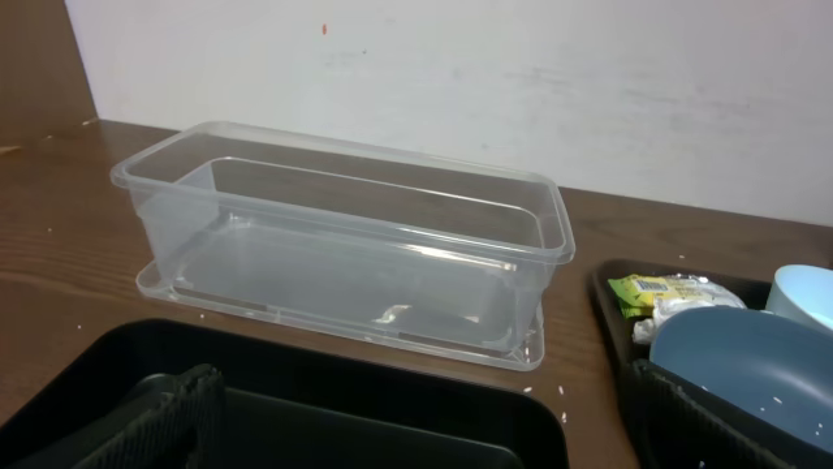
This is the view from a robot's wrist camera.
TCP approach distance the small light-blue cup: 8.4 in
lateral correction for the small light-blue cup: Right
